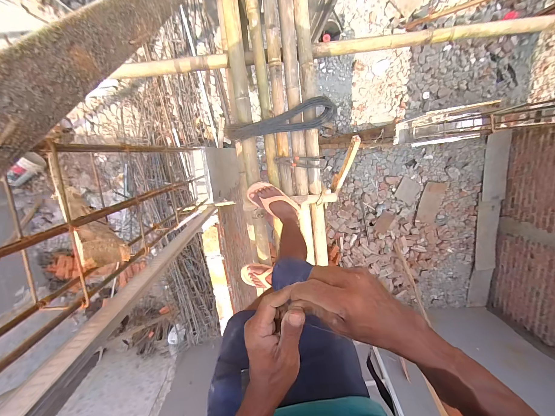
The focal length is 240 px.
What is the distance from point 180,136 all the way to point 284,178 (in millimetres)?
2044

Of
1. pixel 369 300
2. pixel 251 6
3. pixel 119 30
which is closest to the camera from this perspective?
pixel 369 300

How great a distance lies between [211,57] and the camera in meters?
0.946

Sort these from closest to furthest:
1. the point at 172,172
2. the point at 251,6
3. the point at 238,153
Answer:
the point at 251,6 < the point at 238,153 < the point at 172,172

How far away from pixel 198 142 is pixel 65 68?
8.556 ft

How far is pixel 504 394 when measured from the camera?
0.893 ft

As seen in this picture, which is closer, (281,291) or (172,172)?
(281,291)

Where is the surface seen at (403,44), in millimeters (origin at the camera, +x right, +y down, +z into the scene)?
(519, -674, 981)

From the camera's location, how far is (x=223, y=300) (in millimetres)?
1236

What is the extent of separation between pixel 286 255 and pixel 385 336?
0.428 metres

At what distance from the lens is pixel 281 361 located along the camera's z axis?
27.4 centimetres

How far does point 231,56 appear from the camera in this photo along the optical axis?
90.7 centimetres

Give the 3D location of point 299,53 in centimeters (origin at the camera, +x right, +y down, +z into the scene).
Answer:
(8.4, -60.2, 92.8)

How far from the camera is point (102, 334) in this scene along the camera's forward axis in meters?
0.323

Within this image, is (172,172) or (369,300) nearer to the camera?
(369,300)

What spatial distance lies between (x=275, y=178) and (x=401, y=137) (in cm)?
63.2

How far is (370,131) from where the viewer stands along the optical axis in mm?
1443

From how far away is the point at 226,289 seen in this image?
4.037 feet

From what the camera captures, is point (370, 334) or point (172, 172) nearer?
point (370, 334)

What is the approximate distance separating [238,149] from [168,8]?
68.7 centimetres

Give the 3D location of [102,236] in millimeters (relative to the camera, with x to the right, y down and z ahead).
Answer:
(-263, 44, 360)

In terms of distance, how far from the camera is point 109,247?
350 millimetres

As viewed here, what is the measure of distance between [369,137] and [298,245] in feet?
3.403
